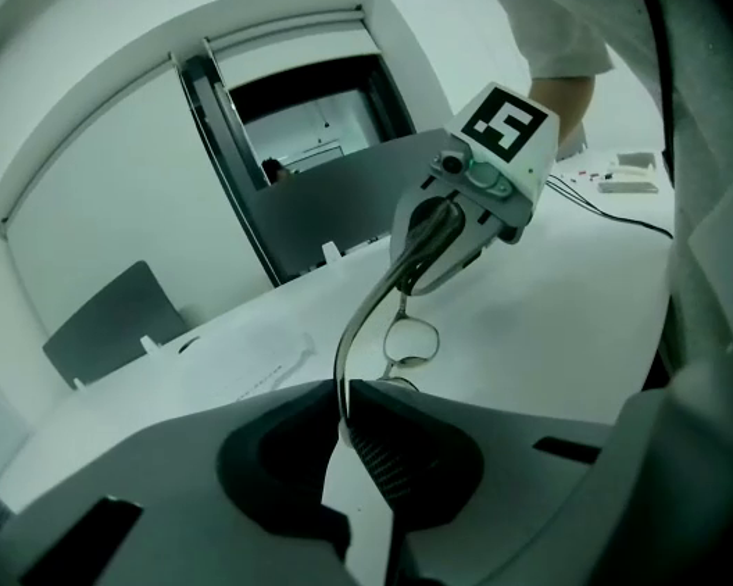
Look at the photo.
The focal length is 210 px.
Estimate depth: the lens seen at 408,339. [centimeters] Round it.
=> approx. 23 centimeters
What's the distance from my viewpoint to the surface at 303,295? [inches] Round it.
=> approx. 18 inches
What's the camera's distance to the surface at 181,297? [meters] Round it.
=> approx. 0.63 meters
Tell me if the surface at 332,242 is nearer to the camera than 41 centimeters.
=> no
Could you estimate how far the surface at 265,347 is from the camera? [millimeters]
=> approx. 303 millimeters
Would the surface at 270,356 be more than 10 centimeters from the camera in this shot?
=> yes
